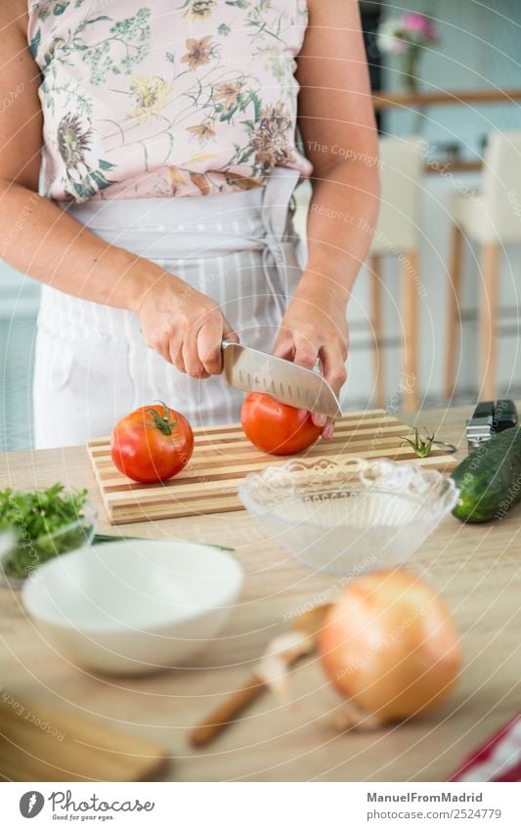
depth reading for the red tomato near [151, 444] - 1255mm.
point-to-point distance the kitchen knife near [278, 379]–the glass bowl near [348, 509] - 214mm.
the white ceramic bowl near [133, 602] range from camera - 1005mm.
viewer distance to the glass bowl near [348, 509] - 1119mm.
